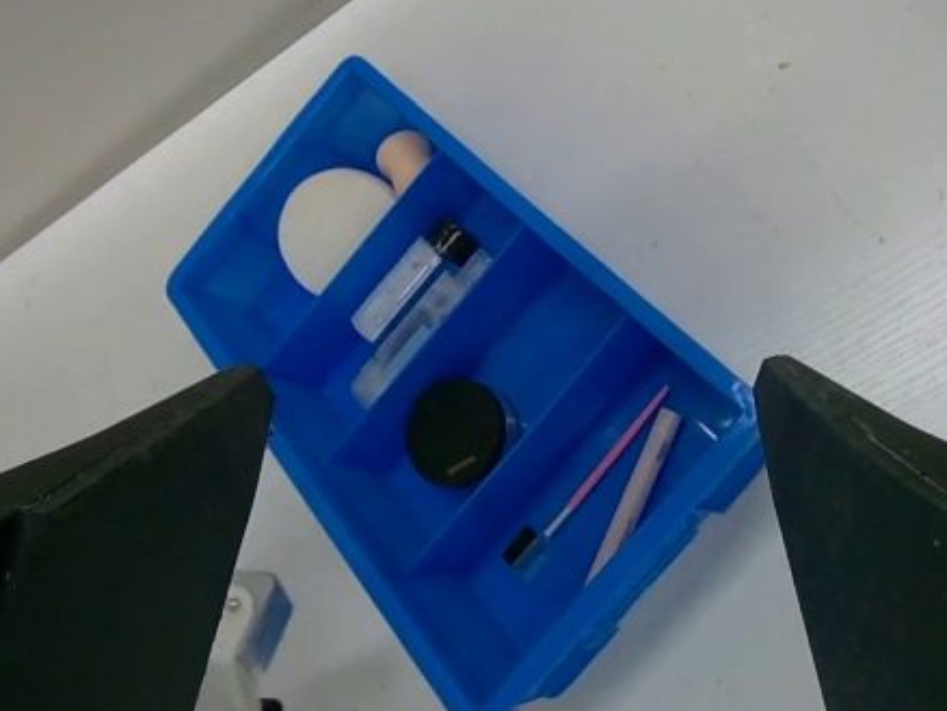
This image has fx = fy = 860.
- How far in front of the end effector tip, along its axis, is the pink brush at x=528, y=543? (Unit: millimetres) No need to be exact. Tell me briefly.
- Estimated 102 mm.
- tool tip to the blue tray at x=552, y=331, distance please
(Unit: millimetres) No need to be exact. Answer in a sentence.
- The gap is 351 mm.
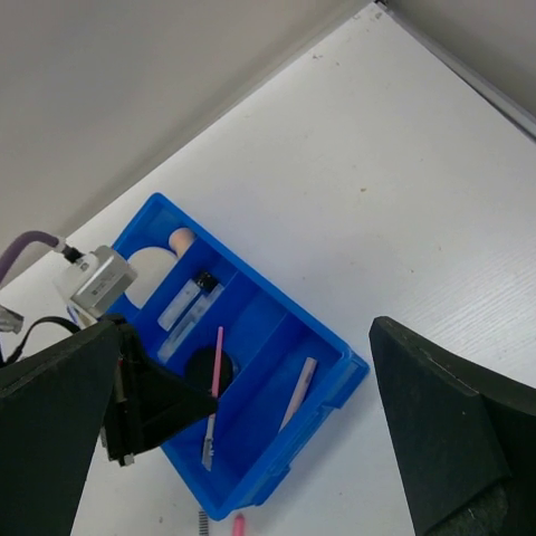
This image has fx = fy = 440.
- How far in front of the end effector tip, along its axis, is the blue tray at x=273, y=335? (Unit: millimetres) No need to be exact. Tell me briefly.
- Estimated 160 mm.
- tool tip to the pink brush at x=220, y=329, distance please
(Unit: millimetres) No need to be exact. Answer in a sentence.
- The gap is 374 mm.
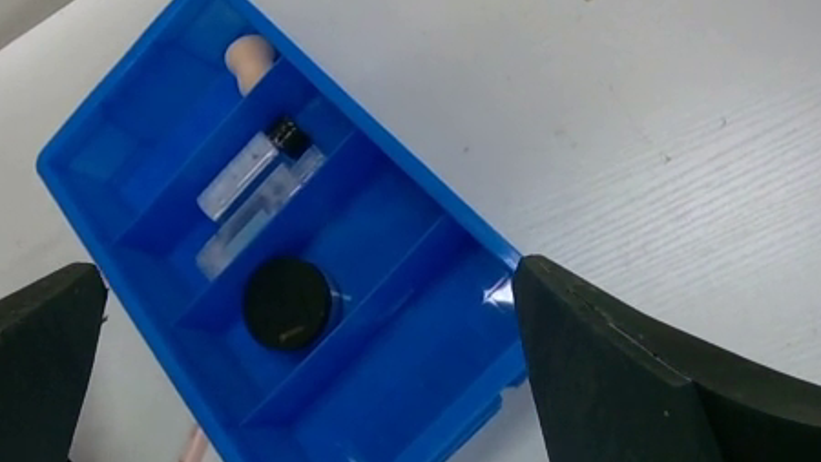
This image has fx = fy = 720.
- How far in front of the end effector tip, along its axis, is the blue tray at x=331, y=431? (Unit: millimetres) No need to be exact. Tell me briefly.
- Estimated 92 mm.
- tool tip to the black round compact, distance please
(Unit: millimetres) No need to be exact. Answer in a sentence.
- The gap is 326 mm.
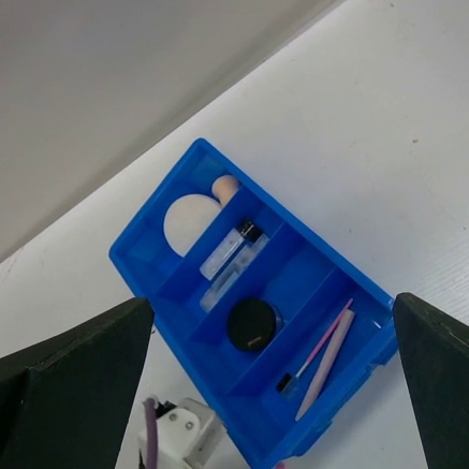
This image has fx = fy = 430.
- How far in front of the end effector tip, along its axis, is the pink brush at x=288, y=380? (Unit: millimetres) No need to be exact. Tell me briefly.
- Estimated 107 mm.
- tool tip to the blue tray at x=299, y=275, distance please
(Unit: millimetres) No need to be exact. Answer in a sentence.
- The gap is 349 mm.
